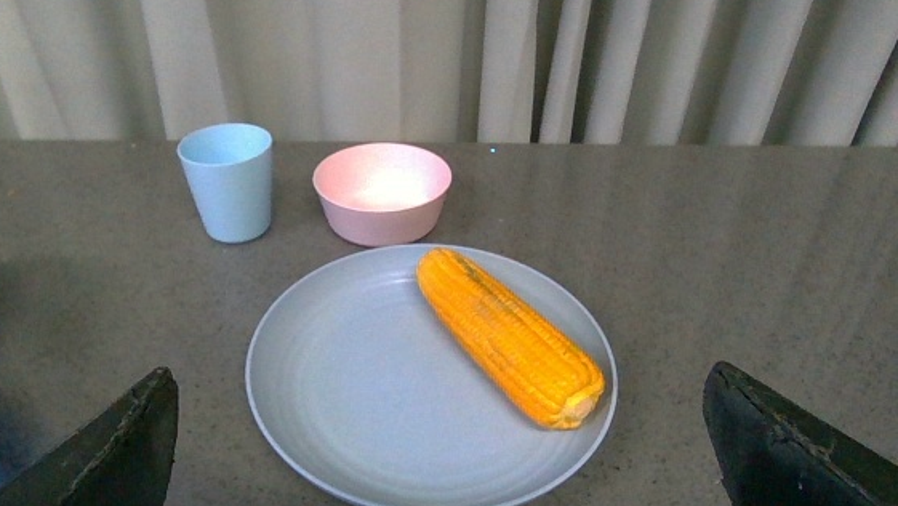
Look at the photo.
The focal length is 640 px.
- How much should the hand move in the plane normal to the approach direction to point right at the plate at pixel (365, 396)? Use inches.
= left: 0.8 / down: 8.4
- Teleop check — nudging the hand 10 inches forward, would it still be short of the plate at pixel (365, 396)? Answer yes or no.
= No
